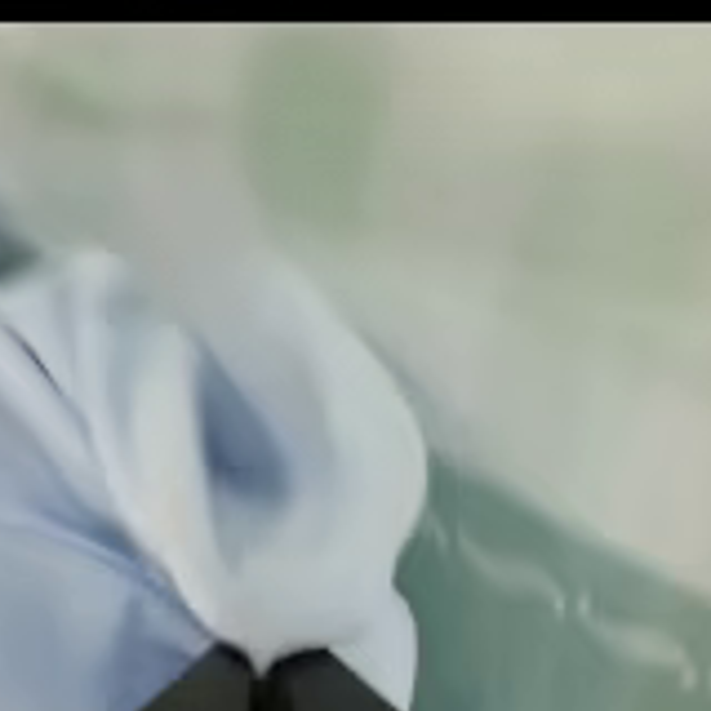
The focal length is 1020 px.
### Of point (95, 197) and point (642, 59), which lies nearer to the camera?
point (642, 59)

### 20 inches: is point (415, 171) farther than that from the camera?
No.

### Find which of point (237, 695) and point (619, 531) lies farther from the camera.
point (619, 531)

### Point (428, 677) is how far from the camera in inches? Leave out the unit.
11.5

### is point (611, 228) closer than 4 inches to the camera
No.

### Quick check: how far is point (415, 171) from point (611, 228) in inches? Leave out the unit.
2.0

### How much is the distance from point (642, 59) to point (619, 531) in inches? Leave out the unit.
4.3

